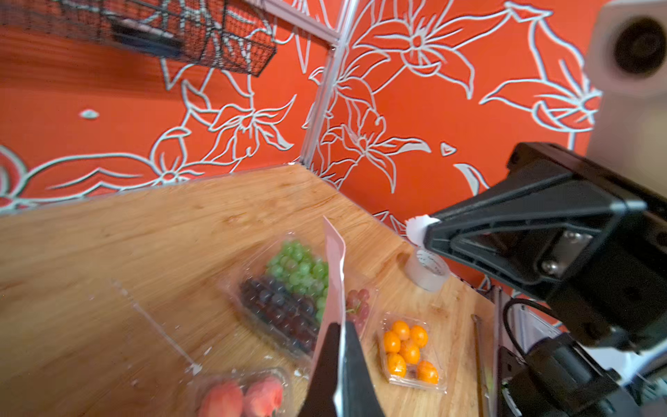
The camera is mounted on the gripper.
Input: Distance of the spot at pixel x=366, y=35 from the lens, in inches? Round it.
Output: ~28 inches.
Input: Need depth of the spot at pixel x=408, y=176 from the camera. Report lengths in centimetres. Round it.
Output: ~74 centimetres.
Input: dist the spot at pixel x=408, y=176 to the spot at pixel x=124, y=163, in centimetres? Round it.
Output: ~70 centimetres.
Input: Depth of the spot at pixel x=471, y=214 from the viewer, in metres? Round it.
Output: ~0.14 metres.
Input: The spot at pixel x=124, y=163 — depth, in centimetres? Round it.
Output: ~46 centimetres.
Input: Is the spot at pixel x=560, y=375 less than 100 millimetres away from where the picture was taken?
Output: No.
